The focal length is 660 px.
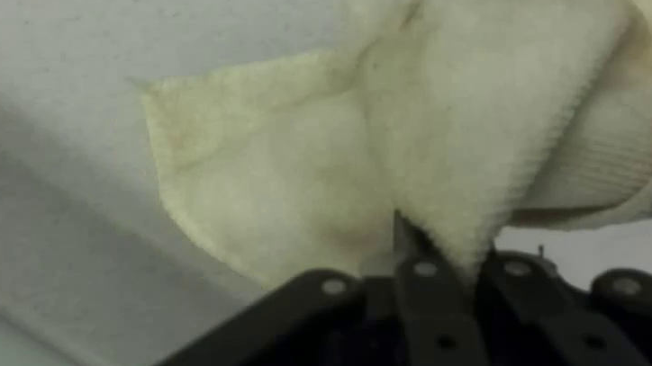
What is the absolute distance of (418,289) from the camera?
122mm

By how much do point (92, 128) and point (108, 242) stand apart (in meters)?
0.09

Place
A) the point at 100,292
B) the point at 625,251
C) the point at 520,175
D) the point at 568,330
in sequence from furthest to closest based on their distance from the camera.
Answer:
the point at 100,292 → the point at 625,251 → the point at 520,175 → the point at 568,330

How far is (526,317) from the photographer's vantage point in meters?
0.11

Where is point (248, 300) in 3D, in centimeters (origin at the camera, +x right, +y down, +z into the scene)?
(-5.8, 8.8, 49.7)

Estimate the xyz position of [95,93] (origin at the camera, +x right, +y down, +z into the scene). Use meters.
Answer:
(-0.147, -0.057, 0.415)

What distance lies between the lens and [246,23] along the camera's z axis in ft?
1.19

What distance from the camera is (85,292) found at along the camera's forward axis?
429 mm

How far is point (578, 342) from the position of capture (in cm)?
10.0

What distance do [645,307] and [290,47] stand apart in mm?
278

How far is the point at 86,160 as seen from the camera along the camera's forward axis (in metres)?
0.45

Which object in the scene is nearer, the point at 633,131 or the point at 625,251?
the point at 633,131

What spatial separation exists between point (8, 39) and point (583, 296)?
38.8cm

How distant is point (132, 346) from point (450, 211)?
0.34m

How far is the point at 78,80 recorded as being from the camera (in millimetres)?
412

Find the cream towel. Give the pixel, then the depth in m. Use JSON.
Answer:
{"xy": [502, 64], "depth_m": 0.145}

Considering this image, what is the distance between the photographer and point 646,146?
0.15 m

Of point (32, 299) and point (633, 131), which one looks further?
point (32, 299)
